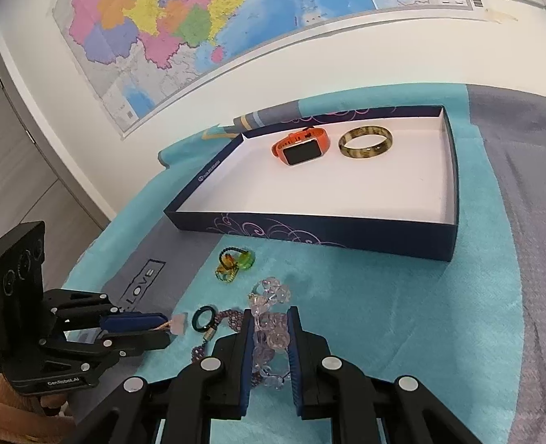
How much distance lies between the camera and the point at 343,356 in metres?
0.115

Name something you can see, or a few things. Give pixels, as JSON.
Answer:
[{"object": "clear bead bracelet", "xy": [269, 332]}]

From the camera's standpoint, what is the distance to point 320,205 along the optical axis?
216 millimetres

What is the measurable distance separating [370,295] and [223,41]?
0.441 meters

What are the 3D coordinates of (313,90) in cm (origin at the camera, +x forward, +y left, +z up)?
(35.7, -6.4, 21.0)

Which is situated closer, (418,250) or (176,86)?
(418,250)

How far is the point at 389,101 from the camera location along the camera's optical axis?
0.287 metres

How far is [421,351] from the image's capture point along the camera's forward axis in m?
0.097

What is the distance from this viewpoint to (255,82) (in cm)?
39.0

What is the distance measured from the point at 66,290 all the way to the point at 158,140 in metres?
0.548

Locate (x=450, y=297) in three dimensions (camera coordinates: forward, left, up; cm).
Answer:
(11.0, -9.9, -3.8)

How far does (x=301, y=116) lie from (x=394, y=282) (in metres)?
0.313

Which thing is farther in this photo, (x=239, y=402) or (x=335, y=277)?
(x=335, y=277)

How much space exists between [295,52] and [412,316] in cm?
37.6

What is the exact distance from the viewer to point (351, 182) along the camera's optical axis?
0.726ft

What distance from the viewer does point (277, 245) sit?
0.669 ft

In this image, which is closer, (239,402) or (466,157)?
(239,402)

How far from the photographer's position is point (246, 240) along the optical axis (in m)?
0.226
